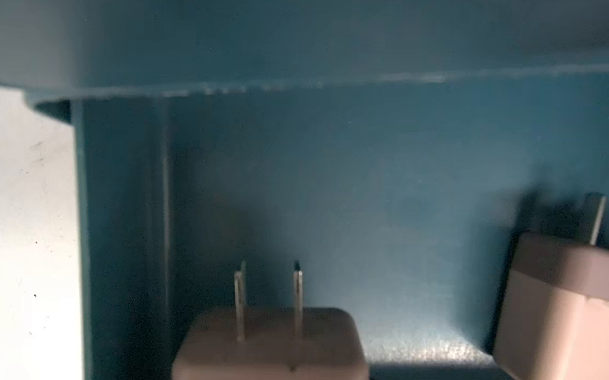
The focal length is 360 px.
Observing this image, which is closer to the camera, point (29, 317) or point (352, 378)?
point (352, 378)

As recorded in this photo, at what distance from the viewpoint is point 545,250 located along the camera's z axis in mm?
136

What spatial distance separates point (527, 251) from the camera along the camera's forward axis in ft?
0.459

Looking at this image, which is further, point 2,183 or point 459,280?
point 2,183

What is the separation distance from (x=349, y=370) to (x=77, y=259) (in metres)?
0.167

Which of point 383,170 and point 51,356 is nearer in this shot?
point 383,170

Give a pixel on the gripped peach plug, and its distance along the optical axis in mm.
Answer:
(271, 367), 73 mm

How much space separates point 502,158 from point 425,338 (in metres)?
0.071

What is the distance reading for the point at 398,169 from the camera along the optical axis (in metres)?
0.138

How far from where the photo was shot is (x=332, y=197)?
0.449ft

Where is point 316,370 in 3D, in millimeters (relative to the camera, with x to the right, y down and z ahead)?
(2, 34, 74)

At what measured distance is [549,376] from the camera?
0.423 ft

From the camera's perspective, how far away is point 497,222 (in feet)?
0.477

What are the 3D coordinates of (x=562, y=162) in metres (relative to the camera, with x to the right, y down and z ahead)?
(0.094, -0.010, 0.146)

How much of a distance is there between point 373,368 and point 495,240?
0.217 ft

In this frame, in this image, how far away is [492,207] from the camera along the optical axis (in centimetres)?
14.5

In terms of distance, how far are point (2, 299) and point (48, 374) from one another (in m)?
0.044

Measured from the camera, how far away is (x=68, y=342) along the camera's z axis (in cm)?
17.9
